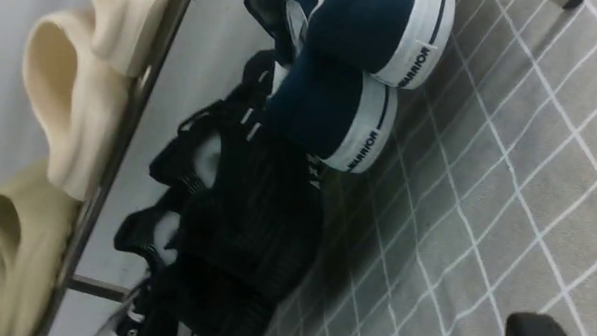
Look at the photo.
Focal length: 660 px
depth reading for the blue shoes at (365, 33)	0.376 meters
the spot at pixel (466, 230) camera depth	0.433 meters
the spot at pixel (358, 330) to the blue shoes at (365, 33) dist	0.258 meters
the spot at pixel (554, 23) vs the spot at pixel (358, 330) nearer camera	the spot at pixel (554, 23)
the spot at pixel (453, 191) z-depth	0.466 meters
shallower of the spot at pixel (478, 301) and the spot at pixel (243, 247)	the spot at pixel (478, 301)
the spot at pixel (545, 264) depth value	0.351 meters
d(the spot at pixel (545, 264), the spot at pixel (453, 191))	0.122 meters
